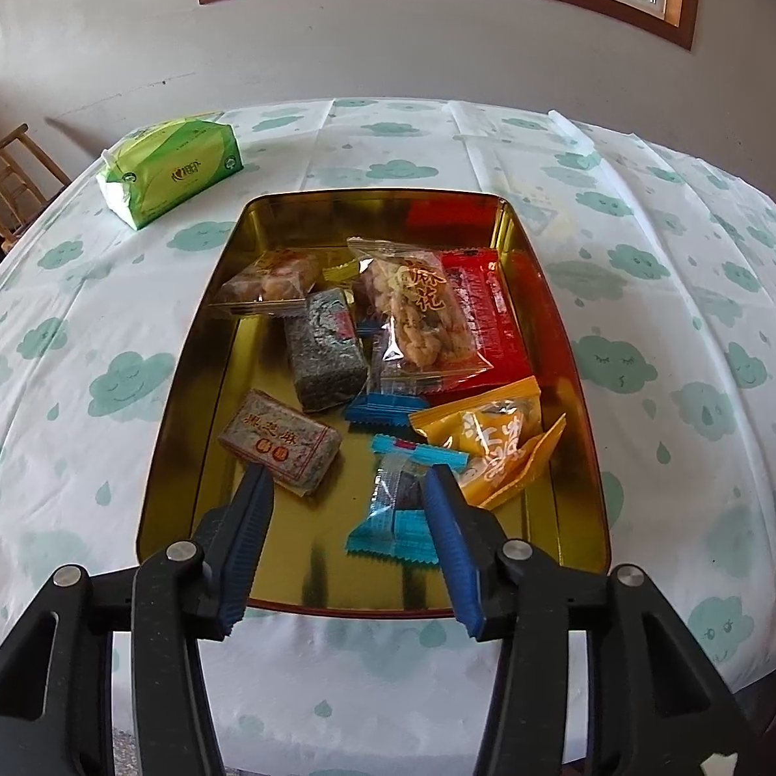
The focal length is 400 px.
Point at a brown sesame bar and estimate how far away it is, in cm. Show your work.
Pixel: (280, 441)
Edge pixels: (236, 413), (328, 470)
Size in pixels = sqrt((328 - 236)^2 + (470 - 413)^2) = 108 px
Actual size: about 5.0 cm
Depth = focal length * actual size / size in pixels = 400 * 5.0 / 108 = 18.5 cm
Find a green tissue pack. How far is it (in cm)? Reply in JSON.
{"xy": [172, 167], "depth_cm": 32.0}
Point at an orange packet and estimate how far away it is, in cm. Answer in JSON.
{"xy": [492, 445], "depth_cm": 15.7}
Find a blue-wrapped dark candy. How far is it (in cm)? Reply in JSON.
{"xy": [397, 507], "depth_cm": 15.3}
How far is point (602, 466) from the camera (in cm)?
17.8
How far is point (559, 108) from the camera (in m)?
0.932
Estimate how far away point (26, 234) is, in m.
0.378
